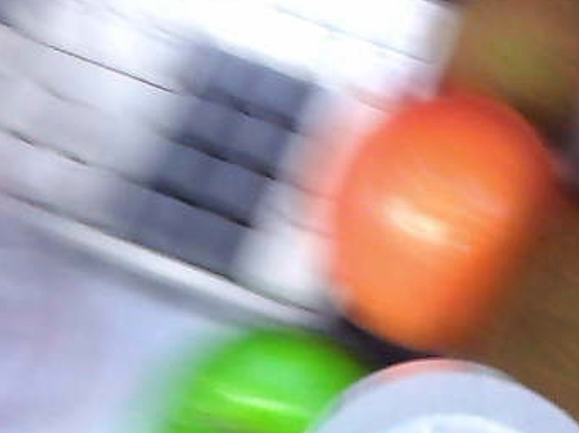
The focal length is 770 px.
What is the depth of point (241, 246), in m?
0.267
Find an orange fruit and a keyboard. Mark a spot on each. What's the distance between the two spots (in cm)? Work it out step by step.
Orange fruit: pixel (446, 191), depth ≈ 21.1 cm
Keyboard: pixel (88, 48), depth ≈ 29.5 cm
Gap across the image ≈ 14.1 cm
Depth gap = 29.5 - 21.1 = 8.4 cm
Straight-line distance = √(gap across the image² + depth gap²) = √(14.1² + 8.4²) = 16.4 cm
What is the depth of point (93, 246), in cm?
27.3
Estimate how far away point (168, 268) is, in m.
0.269
